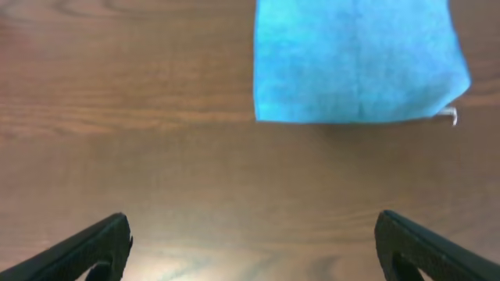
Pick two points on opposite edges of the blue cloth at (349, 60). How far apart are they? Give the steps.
Physical size ≈ 30.2 cm
Endpoints: (254, 60), (466, 62)
Apparent size = √((466 - 254)² + (62 - 60)²) = 212 px
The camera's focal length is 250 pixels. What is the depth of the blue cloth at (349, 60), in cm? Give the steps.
Distance from the camera = focal length · physical size / apparent size = 250 · 30.2 / 212 = 35.6 cm
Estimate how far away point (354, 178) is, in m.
0.33
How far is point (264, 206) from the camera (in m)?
0.33
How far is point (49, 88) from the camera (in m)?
0.40
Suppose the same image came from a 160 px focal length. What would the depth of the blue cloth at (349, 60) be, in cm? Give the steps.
Distance from the camera = focal length · physical size / apparent size = 160 · 30.2 / 212 = 22.8 cm
